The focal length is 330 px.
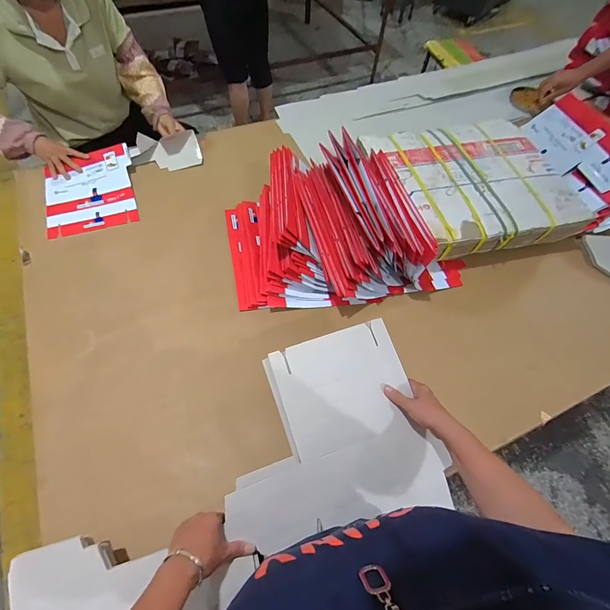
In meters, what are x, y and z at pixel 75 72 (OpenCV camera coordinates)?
(-0.729, -0.733, 1.047)

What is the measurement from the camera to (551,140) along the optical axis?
1.12 m

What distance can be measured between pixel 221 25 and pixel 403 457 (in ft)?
7.35

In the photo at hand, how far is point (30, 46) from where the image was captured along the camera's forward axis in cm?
96.0

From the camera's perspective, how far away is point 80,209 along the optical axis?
3.071 ft

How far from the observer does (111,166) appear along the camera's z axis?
3.324 feet

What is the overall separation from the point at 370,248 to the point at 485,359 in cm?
73.3

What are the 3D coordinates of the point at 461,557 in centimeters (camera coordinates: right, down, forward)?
(10.6, 17.2, 21.7)

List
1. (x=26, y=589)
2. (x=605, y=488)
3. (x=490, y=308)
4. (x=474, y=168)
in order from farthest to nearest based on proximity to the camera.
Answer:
(x=605, y=488)
(x=490, y=308)
(x=474, y=168)
(x=26, y=589)

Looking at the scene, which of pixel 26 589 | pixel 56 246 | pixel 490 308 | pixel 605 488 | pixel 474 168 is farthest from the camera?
pixel 605 488

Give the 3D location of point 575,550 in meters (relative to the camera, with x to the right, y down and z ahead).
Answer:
(0.177, 0.162, 0.212)

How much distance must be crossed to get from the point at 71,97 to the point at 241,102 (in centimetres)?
135.2

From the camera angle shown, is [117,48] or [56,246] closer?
[56,246]

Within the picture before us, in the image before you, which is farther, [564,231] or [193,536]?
[564,231]

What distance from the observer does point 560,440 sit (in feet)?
4.81

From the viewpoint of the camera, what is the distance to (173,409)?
2.094 feet

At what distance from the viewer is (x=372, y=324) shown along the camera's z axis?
0.65 m

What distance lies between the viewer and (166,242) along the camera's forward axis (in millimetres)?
899

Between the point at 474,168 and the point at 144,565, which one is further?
the point at 474,168

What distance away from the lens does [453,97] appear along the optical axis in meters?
1.34

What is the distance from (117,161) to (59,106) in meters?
0.33

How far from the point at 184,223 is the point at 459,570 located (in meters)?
0.96

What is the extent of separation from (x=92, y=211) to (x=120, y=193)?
0.322 ft
